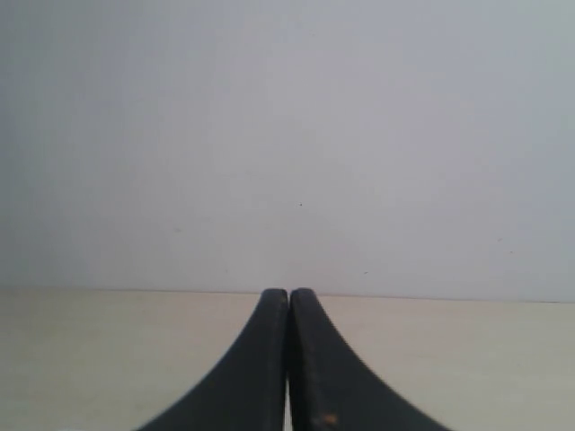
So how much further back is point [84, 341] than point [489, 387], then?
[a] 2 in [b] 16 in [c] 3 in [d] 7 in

[d]

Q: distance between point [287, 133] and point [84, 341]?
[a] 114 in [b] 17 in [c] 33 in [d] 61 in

[b]

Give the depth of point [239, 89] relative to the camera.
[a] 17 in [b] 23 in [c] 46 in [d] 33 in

[b]

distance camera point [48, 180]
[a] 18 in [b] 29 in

[b]

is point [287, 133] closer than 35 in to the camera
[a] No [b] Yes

[b]

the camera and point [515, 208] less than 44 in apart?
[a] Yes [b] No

[a]

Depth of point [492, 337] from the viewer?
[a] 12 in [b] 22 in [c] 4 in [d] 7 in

[b]

